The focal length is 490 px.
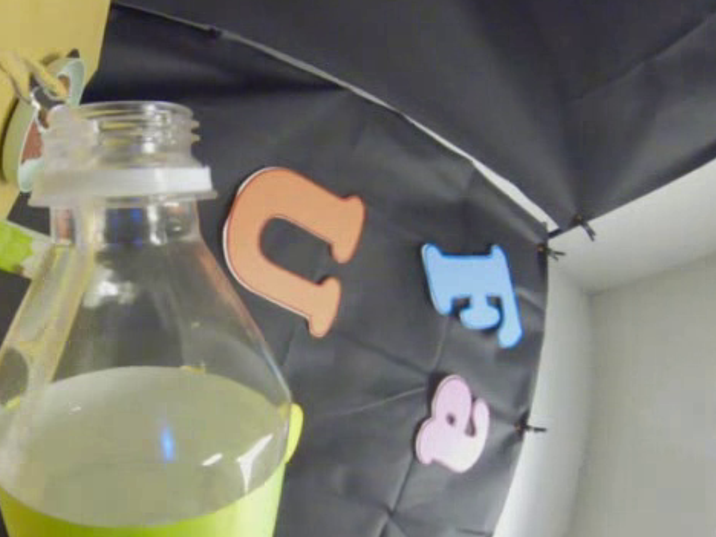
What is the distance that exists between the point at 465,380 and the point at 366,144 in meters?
0.654

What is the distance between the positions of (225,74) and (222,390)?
3.254 feet

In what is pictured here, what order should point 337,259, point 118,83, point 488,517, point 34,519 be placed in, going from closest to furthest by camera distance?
point 34,519
point 118,83
point 337,259
point 488,517

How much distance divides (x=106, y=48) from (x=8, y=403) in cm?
97.7

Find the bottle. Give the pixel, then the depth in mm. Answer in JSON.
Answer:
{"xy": [143, 444], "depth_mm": 68}

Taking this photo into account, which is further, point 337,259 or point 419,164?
point 419,164

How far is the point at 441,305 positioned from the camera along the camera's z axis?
3.783 ft

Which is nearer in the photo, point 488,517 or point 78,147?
point 78,147

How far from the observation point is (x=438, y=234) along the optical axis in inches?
47.34

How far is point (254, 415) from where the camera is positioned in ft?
0.271

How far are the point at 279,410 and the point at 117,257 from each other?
0.146 feet

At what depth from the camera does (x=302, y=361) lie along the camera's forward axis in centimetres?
87.8

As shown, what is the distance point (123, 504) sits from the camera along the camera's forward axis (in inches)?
2.51

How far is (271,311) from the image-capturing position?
0.857 meters

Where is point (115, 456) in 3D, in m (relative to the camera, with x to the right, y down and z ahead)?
(-0.037, 0.034, 0.065)

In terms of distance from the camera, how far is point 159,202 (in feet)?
0.273

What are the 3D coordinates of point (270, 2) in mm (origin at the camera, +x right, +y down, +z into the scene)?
(-103, -648, 887)

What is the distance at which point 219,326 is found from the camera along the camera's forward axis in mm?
85
